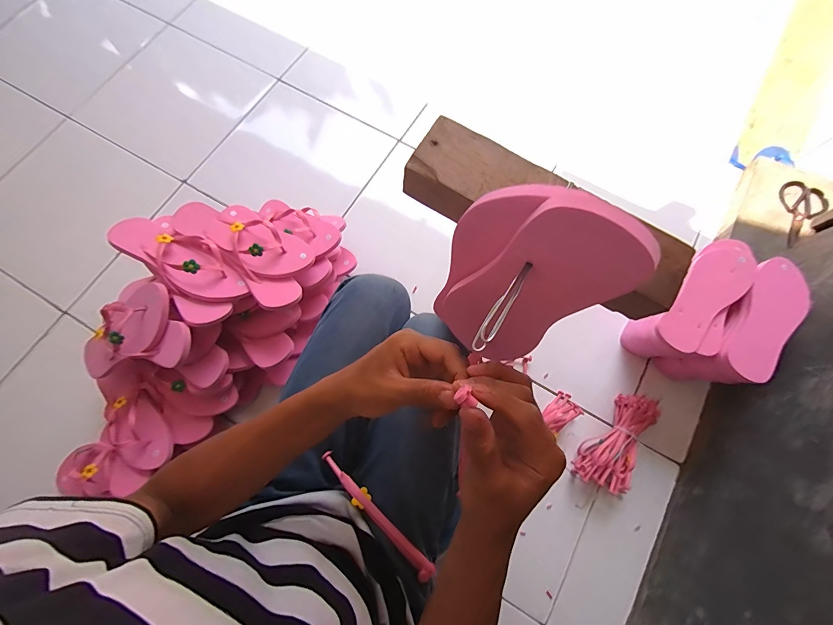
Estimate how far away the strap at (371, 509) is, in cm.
45.1
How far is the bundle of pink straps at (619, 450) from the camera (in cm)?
73.2
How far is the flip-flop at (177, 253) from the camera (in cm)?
61.3
